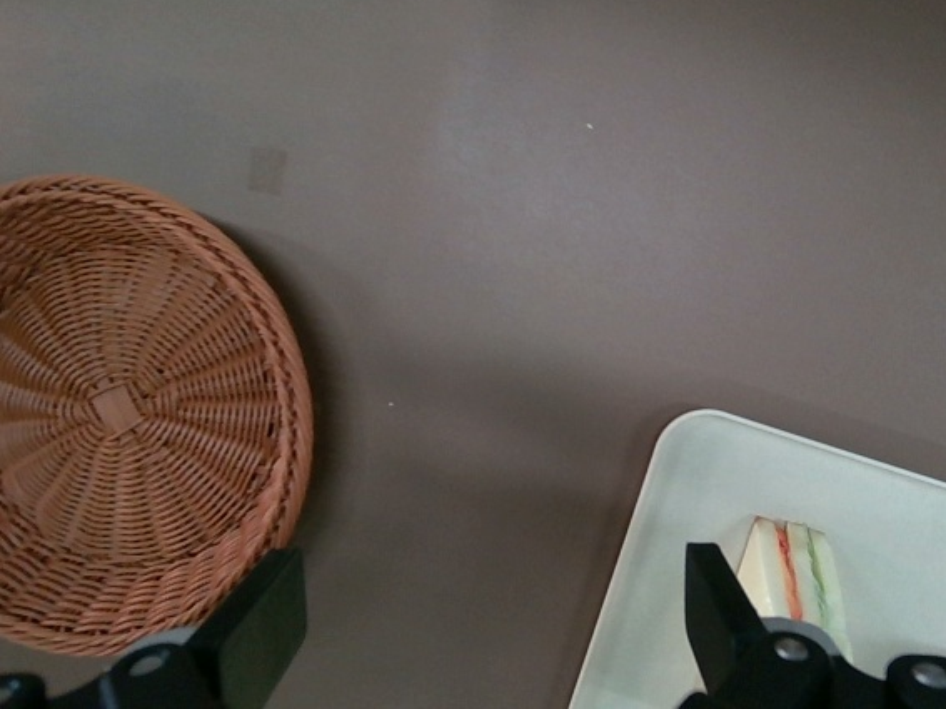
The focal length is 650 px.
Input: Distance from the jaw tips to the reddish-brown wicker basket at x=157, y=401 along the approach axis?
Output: 0.26 metres
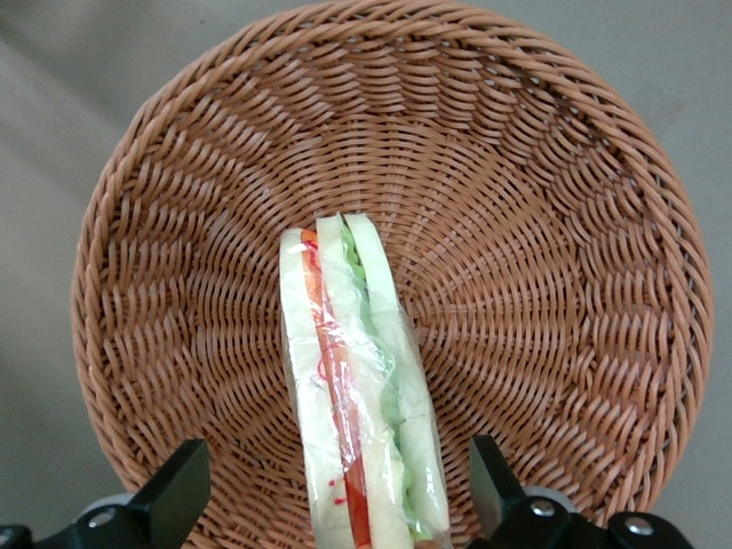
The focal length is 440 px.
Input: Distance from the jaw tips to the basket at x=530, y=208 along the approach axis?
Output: 0.08 metres
